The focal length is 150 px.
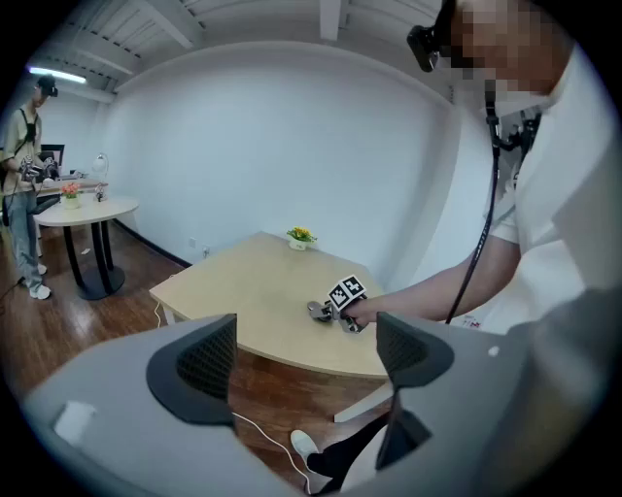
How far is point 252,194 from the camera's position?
4.105 ft

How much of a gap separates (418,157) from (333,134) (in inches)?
30.01

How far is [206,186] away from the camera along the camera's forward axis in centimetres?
126.0

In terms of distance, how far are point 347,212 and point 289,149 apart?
2.436 feet

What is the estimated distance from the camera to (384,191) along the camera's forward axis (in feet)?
3.694

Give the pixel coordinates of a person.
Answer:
(24, 184)

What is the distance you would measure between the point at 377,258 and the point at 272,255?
0.946 meters

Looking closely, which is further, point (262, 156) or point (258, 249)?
point (262, 156)

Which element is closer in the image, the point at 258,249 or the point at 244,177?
the point at 258,249

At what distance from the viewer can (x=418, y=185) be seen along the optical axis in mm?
1068

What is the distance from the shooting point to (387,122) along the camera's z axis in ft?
3.090

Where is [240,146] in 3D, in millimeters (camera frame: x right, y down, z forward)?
(-663, -949, 1126)

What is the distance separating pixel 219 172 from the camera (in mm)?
1210

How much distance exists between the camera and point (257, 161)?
1.161m

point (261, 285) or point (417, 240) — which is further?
point (417, 240)

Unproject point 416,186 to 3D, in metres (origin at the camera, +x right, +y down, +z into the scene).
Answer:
(0.915, -0.535, 1.073)

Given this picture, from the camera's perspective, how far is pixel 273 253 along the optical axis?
94.6 centimetres

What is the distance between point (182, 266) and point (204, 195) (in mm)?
1079
